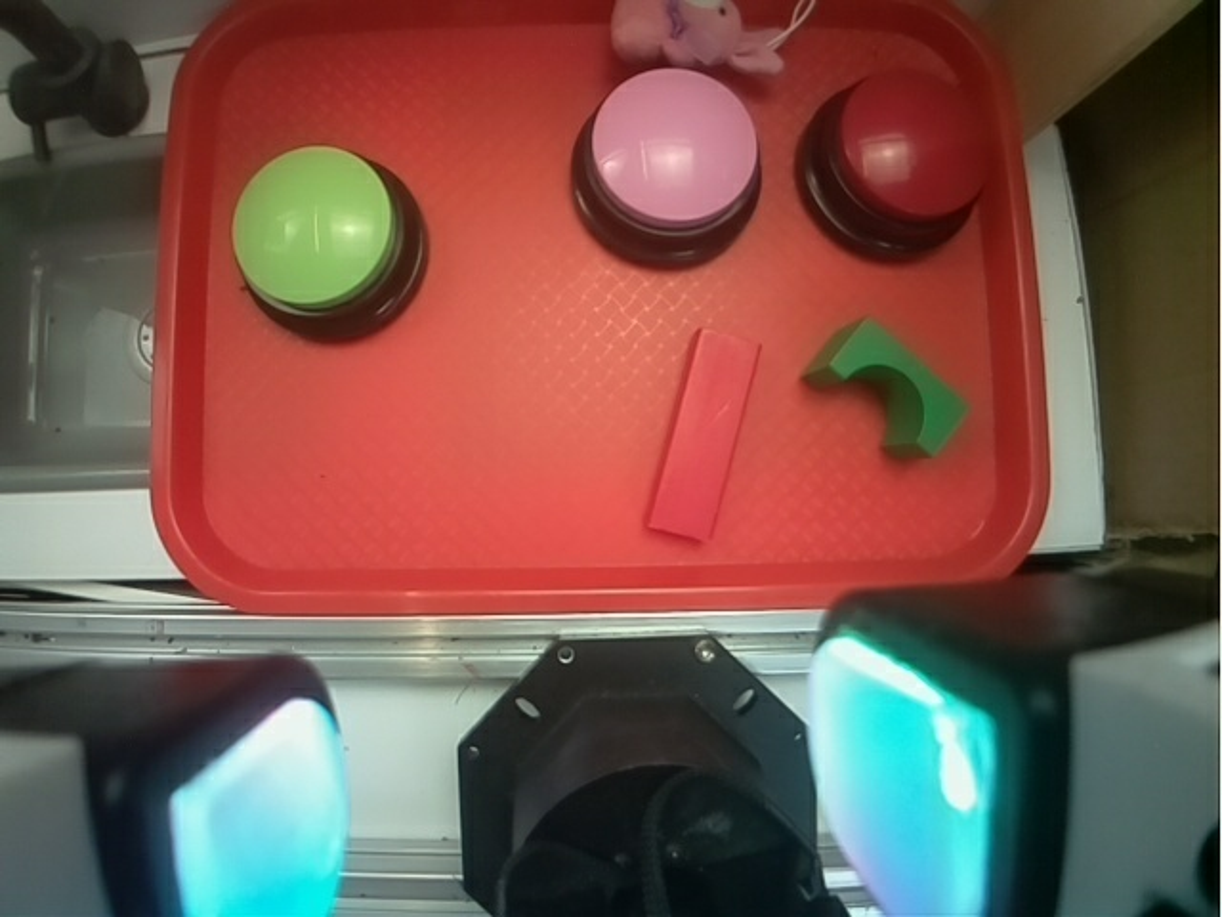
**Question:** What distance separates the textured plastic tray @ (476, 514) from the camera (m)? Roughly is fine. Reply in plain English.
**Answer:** From the viewpoint of this photo, the textured plastic tray @ (476, 514) is 0.28 metres away.

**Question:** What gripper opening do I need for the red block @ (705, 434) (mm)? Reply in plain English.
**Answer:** For the red block @ (705, 434), the width is 28 millimetres.

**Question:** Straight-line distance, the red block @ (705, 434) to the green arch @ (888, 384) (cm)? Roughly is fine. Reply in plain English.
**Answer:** From the red block @ (705, 434) to the green arch @ (888, 384) it is 9 centimetres.

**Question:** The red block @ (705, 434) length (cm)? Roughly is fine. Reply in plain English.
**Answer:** The actual length of the red block @ (705, 434) is close to 9 centimetres.

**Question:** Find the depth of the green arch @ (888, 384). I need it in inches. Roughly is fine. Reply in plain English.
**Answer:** The distance from the camera to the green arch @ (888, 384) is 11 inches.

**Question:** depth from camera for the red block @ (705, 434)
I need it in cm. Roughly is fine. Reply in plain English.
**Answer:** Seen from the camera, the red block @ (705, 434) lies at a depth of 27 centimetres.

